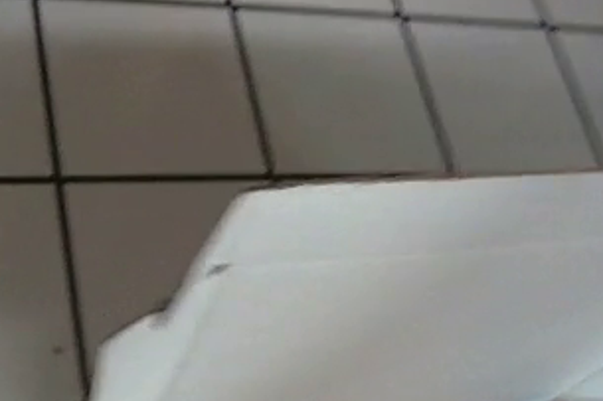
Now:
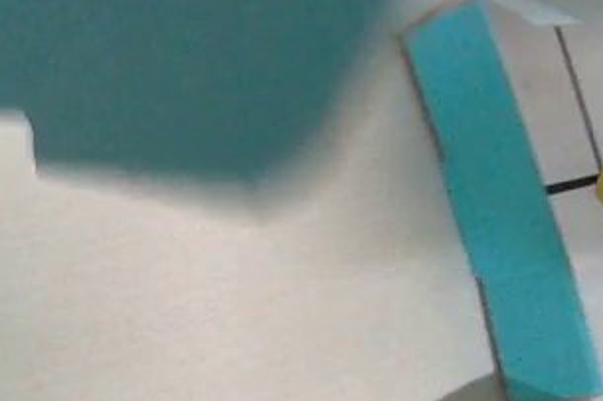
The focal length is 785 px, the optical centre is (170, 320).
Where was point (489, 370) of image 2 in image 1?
out of view
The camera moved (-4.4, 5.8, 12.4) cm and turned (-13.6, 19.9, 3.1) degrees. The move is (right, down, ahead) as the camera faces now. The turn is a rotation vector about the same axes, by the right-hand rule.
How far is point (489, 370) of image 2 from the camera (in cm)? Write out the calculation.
Same point in image 1: out of view, so can't triangulate
Depth ≈ 25.2 cm
